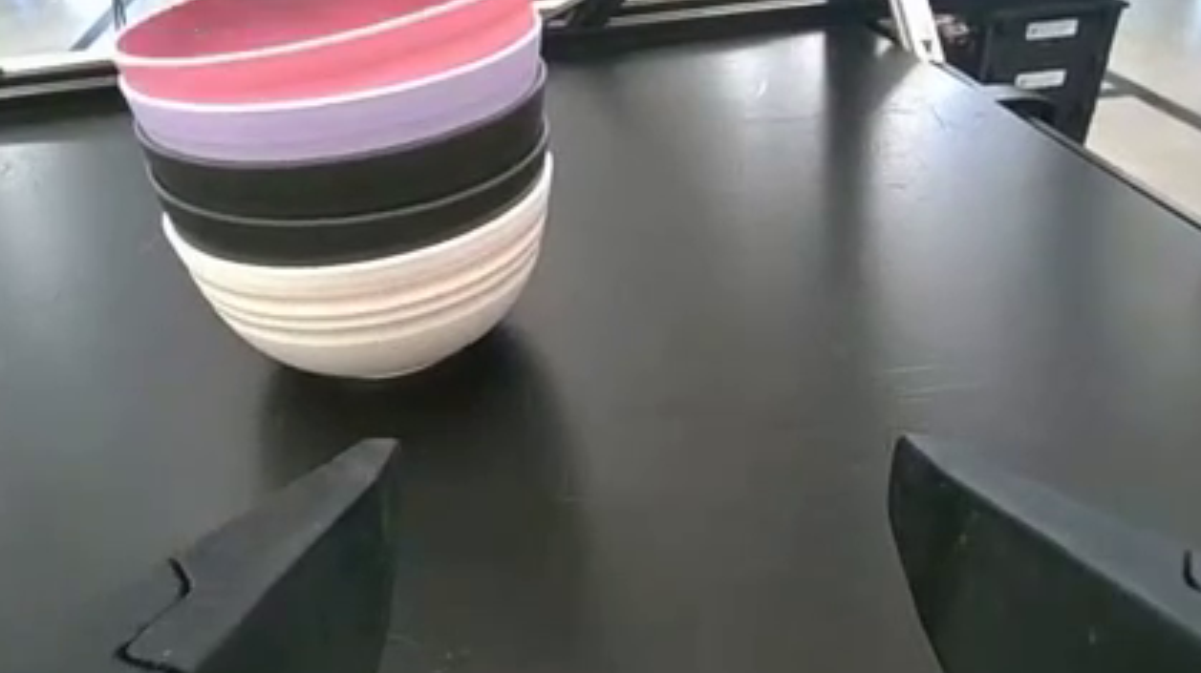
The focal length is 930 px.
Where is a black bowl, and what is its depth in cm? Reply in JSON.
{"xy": [399, 176], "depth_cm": 28.6}
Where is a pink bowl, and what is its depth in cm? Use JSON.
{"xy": [368, 32], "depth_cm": 26.4}
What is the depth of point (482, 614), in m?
0.27
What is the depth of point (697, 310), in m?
0.40
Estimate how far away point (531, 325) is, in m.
0.40
